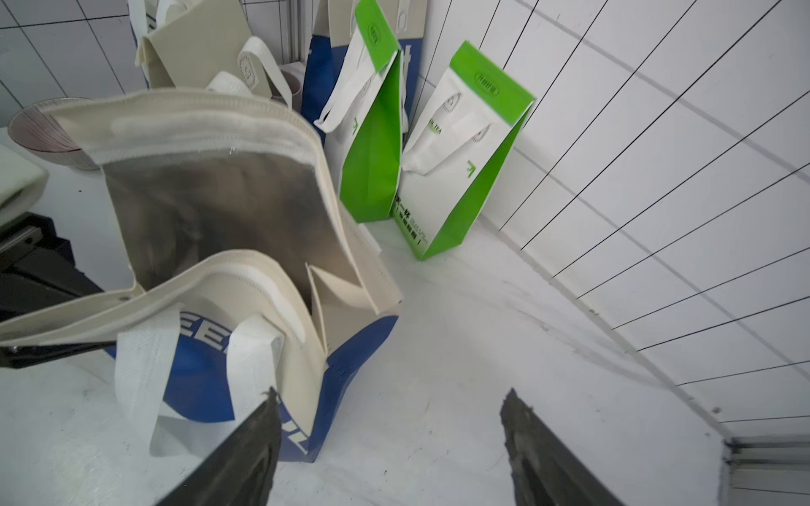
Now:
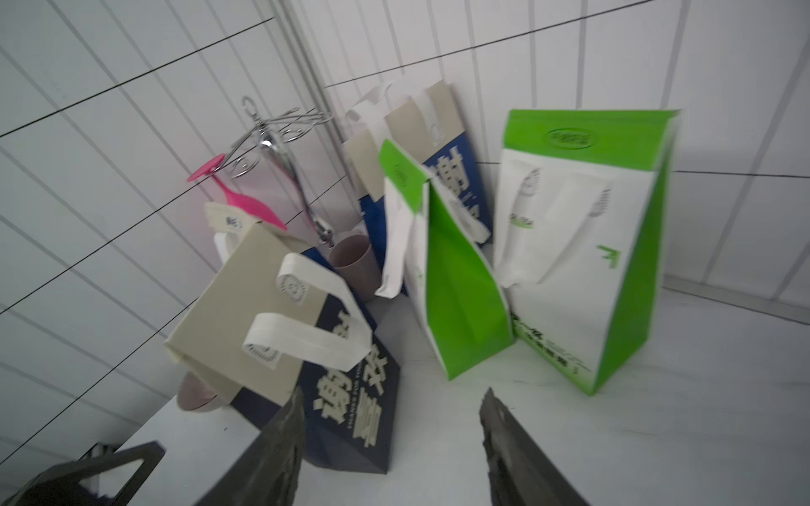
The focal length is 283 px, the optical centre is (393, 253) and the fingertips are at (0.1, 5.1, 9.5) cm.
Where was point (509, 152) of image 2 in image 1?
[450, 72]
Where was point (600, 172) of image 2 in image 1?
[490, 114]
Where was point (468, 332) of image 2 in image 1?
[364, 193]
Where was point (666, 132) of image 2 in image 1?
[528, 107]
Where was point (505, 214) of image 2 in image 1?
[427, 117]
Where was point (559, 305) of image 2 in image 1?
[428, 196]
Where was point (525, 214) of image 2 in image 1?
[439, 123]
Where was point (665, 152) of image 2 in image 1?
[521, 118]
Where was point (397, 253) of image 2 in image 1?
[346, 98]
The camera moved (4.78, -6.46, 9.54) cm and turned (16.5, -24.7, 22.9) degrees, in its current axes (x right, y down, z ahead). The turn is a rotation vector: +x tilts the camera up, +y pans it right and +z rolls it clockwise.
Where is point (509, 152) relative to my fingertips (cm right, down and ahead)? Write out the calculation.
In image 1: (450, 72)
Lens distortion: small, but non-square pixels can throw off triangulation
Depth ≈ 25.4 cm
Right of the camera ≈ 10.4 cm
Down from the camera ≈ -8.4 cm
Offset = (right, down, depth) − fingertips = (10.4, -8.4, 25.4) − (0.1, 5.1, 9.5) = (10.3, -13.5, 15.9) cm
If I closed now, would that point be between the fingertips? no
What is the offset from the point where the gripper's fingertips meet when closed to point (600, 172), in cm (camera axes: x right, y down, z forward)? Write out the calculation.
In image 1: (490, 114)
Lens distortion: small, but non-square pixels can throw off triangulation
Depth ≈ 19.5 cm
Right of the camera ≈ 14.3 cm
Down from the camera ≈ -5.2 cm
Offset = (right, down, depth) − fingertips = (14.3, -5.2, 19.5) − (0.1, 5.1, 9.5) = (14.2, -10.3, 10.0) cm
If I closed now, would that point be between the fingertips? no
